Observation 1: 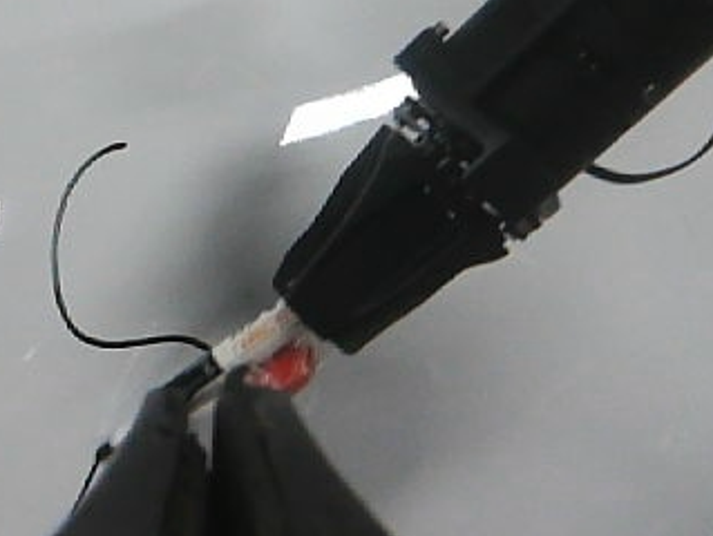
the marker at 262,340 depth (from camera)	39 cm
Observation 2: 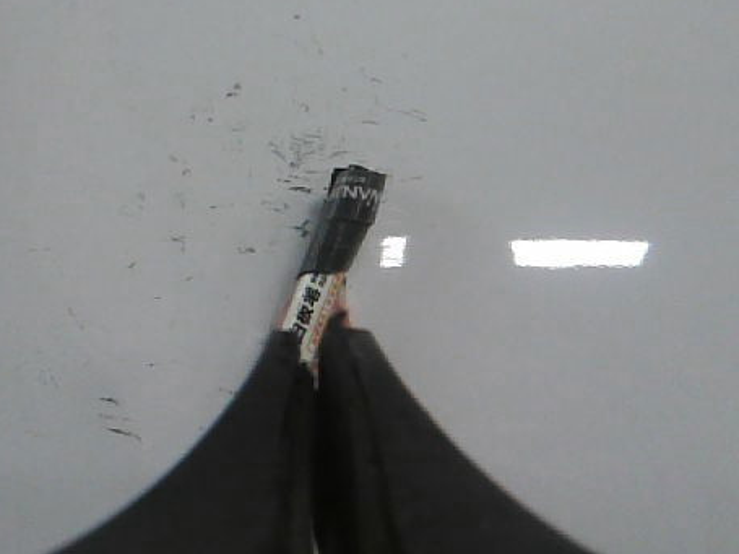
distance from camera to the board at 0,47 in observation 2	32 cm
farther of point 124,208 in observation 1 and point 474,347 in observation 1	point 474,347 in observation 1
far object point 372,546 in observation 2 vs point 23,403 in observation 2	point 23,403 in observation 2
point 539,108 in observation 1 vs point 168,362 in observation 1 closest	point 539,108 in observation 1
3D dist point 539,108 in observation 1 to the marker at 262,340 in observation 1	12 cm
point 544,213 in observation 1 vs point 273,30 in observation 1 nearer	point 544,213 in observation 1
